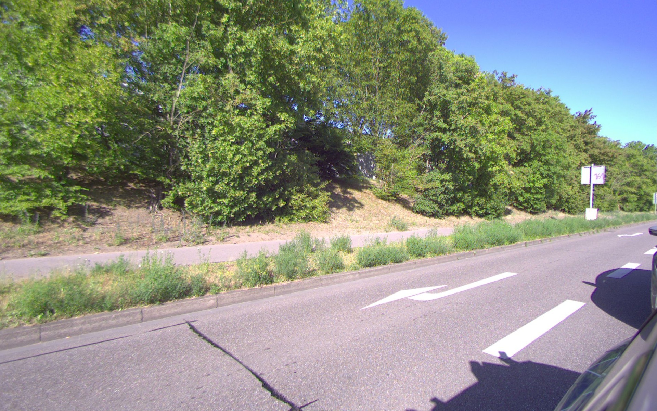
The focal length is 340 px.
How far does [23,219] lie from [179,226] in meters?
3.43

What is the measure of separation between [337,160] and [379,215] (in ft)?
12.1

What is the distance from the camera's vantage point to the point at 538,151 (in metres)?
27.6

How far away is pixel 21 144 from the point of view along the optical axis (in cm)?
834

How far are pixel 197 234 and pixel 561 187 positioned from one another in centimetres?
3154

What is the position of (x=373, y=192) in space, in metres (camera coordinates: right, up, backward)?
(2.73, 0.47, -18.80)

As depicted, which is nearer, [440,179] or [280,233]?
[280,233]

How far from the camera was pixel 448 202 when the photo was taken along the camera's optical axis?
18.6 metres

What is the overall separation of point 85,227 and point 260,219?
4794 millimetres

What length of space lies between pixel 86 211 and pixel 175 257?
4672 millimetres

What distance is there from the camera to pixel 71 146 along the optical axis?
891 cm

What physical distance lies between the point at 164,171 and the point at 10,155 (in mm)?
3561

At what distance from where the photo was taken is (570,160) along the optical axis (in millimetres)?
26637

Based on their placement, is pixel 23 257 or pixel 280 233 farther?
pixel 280 233

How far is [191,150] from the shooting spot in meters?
10.2

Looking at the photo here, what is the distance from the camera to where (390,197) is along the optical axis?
727 inches

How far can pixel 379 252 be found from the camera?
7.65 meters

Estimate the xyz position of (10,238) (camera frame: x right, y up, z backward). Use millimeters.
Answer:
(-6741, -758, -7307)

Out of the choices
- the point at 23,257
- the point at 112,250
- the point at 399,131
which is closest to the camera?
the point at 23,257

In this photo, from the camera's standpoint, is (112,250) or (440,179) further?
(440,179)

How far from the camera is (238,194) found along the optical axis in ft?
32.8

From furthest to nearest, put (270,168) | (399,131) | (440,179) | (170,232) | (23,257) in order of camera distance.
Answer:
(399,131)
(440,179)
(270,168)
(170,232)
(23,257)

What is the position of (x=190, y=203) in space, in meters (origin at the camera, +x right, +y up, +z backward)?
(-3.83, -0.05, -9.71)
